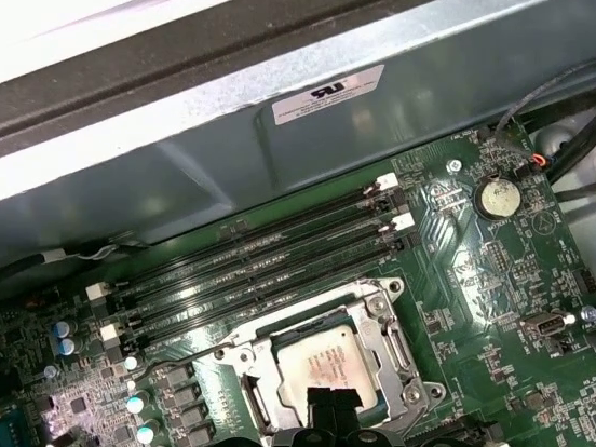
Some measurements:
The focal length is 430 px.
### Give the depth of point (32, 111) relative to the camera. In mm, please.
Approx. 71 millimeters.

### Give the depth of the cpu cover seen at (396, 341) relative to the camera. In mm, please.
Approx. 206 millimeters.

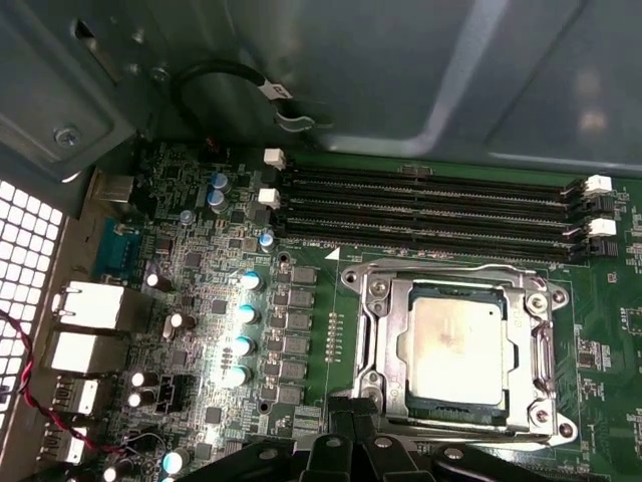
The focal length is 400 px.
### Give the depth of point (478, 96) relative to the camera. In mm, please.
Approx. 152 millimeters.

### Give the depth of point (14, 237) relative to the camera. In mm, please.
Approx. 134 millimeters.

